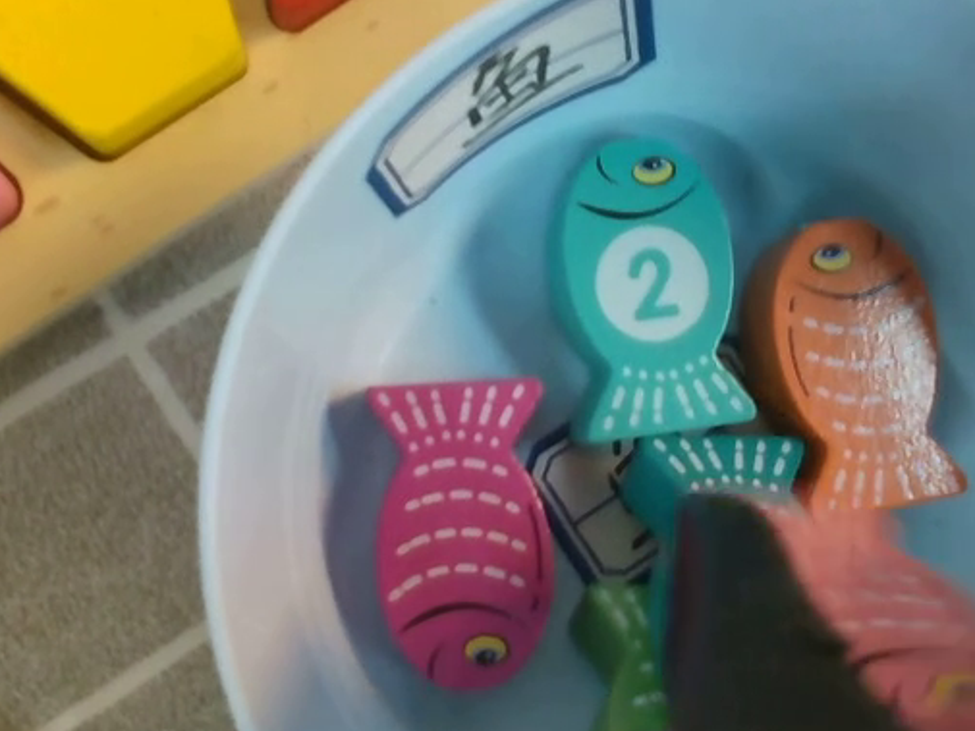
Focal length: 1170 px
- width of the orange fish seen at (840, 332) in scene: 3 cm
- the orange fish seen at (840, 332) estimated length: 4 cm
